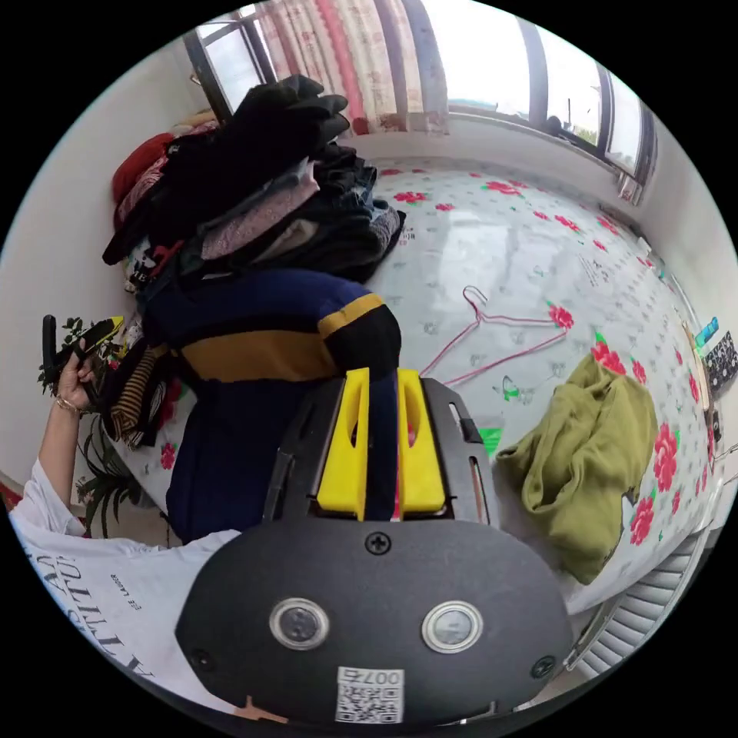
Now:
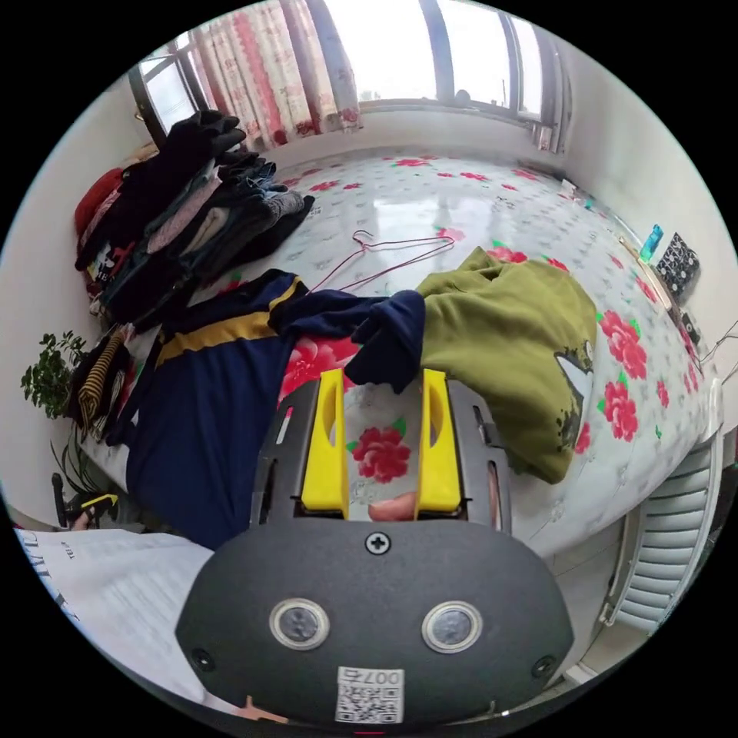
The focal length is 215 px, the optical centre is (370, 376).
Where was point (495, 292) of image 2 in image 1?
[606, 441]
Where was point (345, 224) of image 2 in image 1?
[447, 267]
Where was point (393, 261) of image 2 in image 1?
[512, 347]
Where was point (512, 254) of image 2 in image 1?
[608, 353]
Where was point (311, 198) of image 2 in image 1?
[402, 214]
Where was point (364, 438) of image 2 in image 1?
hidden
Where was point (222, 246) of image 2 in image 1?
[301, 266]
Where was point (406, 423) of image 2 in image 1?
hidden
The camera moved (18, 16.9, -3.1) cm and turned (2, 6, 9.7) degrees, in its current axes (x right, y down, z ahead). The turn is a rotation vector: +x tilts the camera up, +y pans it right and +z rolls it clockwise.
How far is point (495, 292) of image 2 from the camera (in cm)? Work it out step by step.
Match in image 1: (606, 441)
Lens distortion: too large to triangulate
Estimated depth ≈ 27.0 cm
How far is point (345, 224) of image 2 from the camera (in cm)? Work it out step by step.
Match in image 1: (447, 267)
Lens distortion: too large to triangulate
Estimated depth ≈ 55.4 cm
